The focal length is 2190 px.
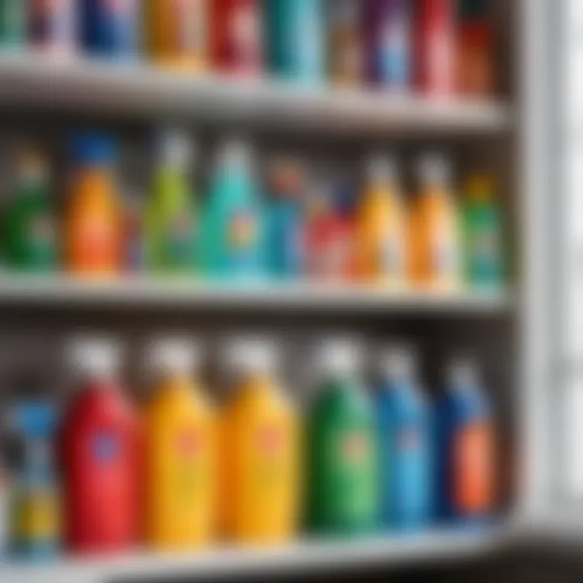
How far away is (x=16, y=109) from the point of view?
376 centimetres

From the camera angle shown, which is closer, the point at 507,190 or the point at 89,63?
the point at 89,63

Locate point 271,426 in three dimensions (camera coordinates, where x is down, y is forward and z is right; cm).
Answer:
(22, 362, -3)

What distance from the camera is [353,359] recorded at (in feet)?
13.5

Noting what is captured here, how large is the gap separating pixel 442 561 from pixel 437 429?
0.79 feet

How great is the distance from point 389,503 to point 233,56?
0.83 meters

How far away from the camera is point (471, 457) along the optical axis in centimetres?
389

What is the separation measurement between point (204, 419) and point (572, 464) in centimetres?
84

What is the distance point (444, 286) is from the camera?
155 inches

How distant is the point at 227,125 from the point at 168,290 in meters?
0.55

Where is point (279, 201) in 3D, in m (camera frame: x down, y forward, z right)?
(-0.16, 3.92, -0.02)

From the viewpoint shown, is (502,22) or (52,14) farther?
(502,22)

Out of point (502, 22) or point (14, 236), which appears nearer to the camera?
point (14, 236)

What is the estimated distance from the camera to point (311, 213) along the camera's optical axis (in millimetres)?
3947

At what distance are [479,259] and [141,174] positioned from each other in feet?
2.09

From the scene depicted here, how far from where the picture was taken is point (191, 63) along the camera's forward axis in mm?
3615

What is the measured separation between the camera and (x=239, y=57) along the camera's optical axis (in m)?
3.70

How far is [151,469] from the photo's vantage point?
352cm

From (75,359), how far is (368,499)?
560 millimetres

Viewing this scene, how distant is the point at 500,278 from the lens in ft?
13.2

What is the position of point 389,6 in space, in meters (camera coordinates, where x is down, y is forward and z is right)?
(-0.51, 3.93, 0.18)
